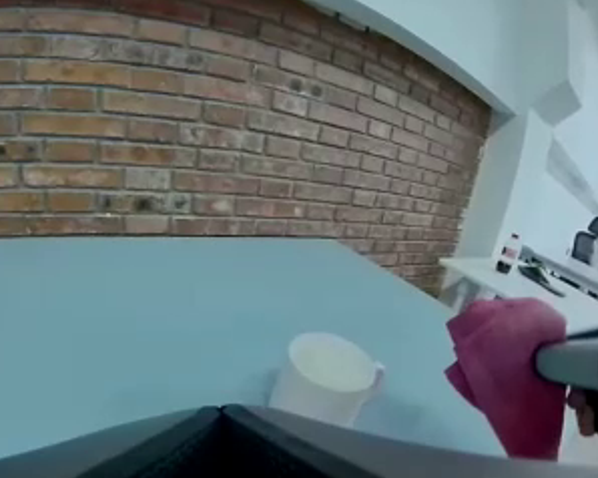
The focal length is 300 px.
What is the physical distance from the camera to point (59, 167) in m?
0.52

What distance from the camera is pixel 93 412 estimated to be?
0.22 metres

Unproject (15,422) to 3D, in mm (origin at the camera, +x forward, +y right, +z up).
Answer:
(168, -247, -173)

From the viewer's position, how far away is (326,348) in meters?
0.29

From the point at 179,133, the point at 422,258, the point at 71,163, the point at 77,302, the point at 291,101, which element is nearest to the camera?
the point at 77,302

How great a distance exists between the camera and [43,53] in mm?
432

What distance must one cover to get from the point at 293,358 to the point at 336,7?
84.3cm

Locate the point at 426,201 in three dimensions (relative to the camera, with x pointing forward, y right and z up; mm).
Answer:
(1285, 530, 153)

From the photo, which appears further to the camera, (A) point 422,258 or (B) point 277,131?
(A) point 422,258

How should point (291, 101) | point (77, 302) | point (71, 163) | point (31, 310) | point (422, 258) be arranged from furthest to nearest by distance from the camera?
1. point (422, 258)
2. point (291, 101)
3. point (71, 163)
4. point (77, 302)
5. point (31, 310)

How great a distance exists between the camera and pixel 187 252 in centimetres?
66.0

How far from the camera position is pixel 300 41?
76.0 centimetres

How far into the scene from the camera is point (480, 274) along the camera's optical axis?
3.590 ft

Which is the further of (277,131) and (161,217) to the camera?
(277,131)

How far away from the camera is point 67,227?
1.868 feet

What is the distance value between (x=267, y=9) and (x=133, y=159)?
0.52 meters

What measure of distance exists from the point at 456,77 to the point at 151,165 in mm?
1107

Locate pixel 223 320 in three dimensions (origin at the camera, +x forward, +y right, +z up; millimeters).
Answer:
(441, -111, -125)

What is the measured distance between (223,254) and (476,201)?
130.2 cm

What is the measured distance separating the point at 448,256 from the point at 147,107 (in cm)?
148.8

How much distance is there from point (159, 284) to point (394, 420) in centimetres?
41.8

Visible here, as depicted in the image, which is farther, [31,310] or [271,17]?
[271,17]

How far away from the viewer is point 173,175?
0.69 meters
